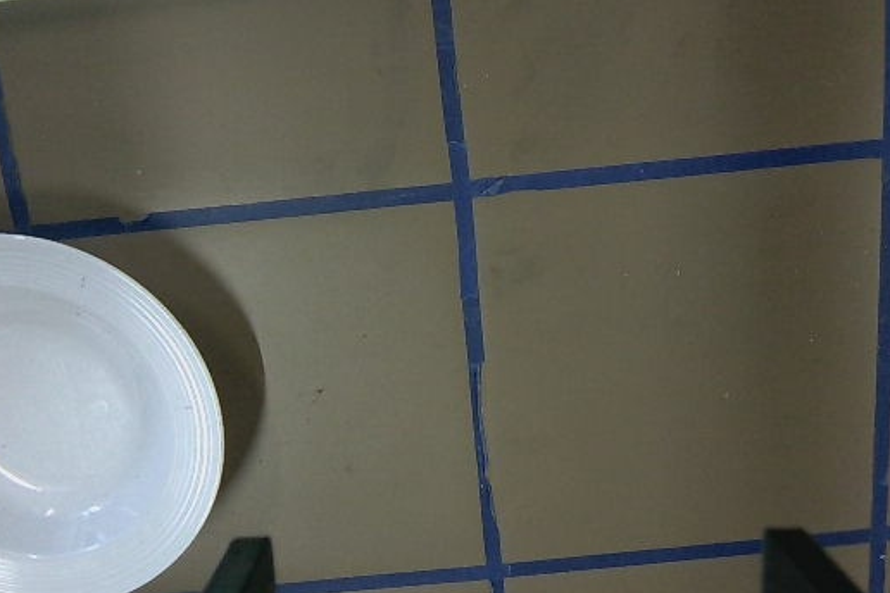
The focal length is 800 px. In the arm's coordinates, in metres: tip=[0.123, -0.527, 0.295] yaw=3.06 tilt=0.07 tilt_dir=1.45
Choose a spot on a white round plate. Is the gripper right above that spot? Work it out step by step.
White round plate: pixel (61, 433)
Spot straight below the gripper: (477, 275)
Error right in the image ~ -0.246 m
Error up in the image ~ -0.090 m
Image right, in the arm's axes = (cos(yaw), sin(yaw)) = (cos(3.06), sin(3.06)) = (-0.997, 0.082)
Image up, in the arm's axes = (-sin(yaw), cos(yaw)) = (-0.082, -0.997)
Move = error right * image right + error up * image up = -0.246 * (-0.997, 0.082) + (-0.090) * (-0.082, -0.997) = (0.253, 0.070) m
New position = tip + move = (0.123, -0.527) + (0.253, 0.070) = (0.376, -0.457) m
Length of the move = sqrt(0.253**2 + 0.070**2) = 0.263 m
Lined up (within 0.02 m)? 0.263 >= 0.02, so no
